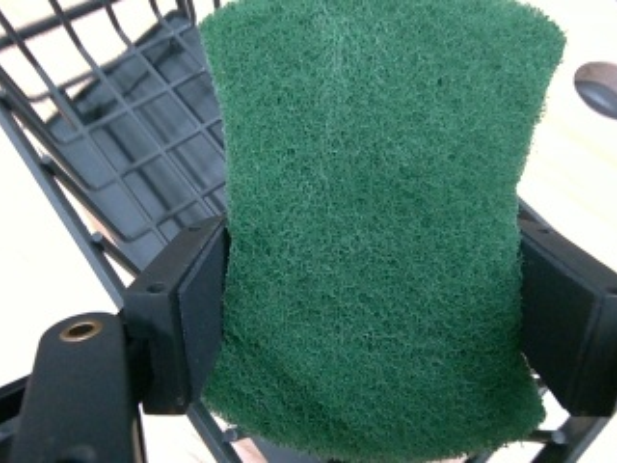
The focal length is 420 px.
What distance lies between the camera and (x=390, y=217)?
0.269ft

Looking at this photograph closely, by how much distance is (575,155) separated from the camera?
0.235 metres

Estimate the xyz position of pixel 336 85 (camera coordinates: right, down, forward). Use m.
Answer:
(0.006, -0.028, 0.081)

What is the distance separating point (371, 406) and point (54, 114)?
0.706 feet

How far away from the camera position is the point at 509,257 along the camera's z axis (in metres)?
0.082

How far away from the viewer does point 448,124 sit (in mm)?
81

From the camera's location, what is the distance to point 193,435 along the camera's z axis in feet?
0.563

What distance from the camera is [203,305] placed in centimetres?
7.8

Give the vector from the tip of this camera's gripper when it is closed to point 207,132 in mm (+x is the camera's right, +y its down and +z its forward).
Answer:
(-61, -52, 83)

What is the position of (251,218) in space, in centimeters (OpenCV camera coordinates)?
(-1.1, -0.3, 8.7)

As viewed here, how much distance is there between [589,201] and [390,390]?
20.2cm

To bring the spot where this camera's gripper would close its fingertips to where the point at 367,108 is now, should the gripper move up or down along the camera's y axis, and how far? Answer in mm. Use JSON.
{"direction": "up", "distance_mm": 30}

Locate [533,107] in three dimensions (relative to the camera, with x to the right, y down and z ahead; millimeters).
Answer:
(45, -25, 82)

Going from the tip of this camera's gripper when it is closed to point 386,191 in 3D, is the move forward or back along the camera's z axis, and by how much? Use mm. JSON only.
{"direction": "back", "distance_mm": 30}

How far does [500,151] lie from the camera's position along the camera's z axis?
82 millimetres

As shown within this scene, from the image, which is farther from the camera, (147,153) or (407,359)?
(147,153)

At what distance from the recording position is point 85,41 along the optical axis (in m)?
0.259

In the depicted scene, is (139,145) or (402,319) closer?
(402,319)

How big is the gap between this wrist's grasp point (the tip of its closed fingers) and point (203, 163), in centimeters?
11.0

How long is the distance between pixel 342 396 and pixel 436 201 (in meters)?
0.043

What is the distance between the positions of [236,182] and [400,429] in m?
0.060

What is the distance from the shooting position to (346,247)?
83 millimetres

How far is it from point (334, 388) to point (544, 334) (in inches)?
1.63

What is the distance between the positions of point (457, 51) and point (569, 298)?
1.99 inches

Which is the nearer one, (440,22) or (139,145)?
(440,22)
